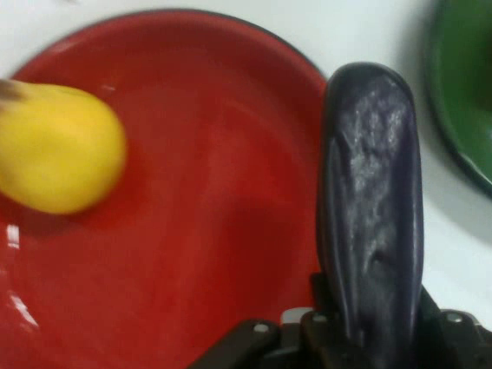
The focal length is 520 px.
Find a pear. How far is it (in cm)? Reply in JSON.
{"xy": [53, 148], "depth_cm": 27.2}
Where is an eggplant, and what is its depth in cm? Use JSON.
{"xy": [372, 218], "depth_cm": 15.3}
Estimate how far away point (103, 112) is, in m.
0.293
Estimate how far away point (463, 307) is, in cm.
30.3
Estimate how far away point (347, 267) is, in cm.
15.1
